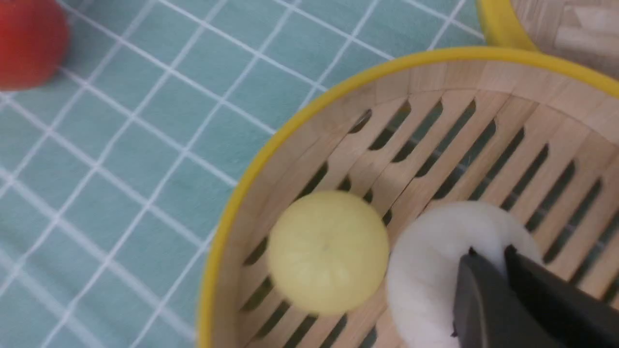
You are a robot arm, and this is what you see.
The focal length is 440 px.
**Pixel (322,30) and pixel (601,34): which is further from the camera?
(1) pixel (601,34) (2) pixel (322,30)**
2

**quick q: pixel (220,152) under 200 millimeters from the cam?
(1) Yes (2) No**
2

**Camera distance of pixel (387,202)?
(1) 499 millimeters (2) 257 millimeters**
2

